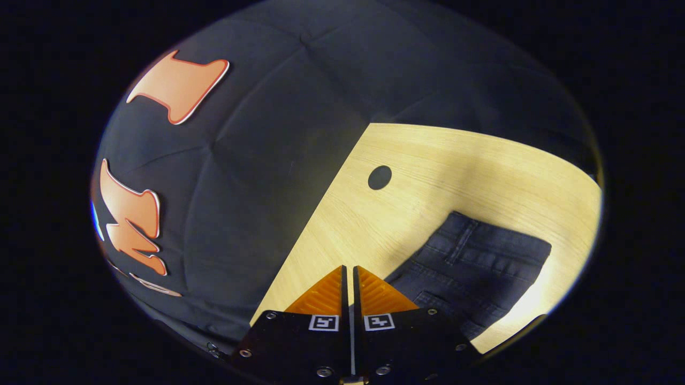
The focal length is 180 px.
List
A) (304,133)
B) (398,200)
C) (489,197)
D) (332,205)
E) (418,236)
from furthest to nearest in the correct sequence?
(332,205) → (304,133) → (398,200) → (418,236) → (489,197)

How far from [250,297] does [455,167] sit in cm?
70.8

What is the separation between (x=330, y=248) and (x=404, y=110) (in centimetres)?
49.3

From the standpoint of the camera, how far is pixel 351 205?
14.28 inches

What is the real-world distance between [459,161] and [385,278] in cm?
23.3

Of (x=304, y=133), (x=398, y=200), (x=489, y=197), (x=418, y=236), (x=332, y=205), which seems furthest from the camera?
(x=332, y=205)

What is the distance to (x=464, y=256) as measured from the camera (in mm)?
148

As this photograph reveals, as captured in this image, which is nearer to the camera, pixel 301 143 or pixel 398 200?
pixel 398 200

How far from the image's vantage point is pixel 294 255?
44.0 cm

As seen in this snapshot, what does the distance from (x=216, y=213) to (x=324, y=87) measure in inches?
15.01

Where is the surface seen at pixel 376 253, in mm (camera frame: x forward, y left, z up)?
(263, -54, -106)

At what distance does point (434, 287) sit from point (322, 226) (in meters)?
0.298

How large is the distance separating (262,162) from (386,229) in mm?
266

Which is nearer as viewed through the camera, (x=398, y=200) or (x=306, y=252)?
(x=398, y=200)

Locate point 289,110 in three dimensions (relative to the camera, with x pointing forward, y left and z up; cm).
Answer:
(28.9, 10.8, 19.6)

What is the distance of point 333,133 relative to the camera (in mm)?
389

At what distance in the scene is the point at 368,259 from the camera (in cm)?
26.9

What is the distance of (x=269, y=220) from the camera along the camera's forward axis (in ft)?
1.181

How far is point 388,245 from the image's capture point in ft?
0.836

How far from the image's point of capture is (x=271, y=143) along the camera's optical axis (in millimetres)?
296

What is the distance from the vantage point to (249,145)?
0.872 ft

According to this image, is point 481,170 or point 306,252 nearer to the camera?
point 481,170

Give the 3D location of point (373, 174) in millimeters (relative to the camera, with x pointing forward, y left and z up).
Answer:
(352, -62, 53)
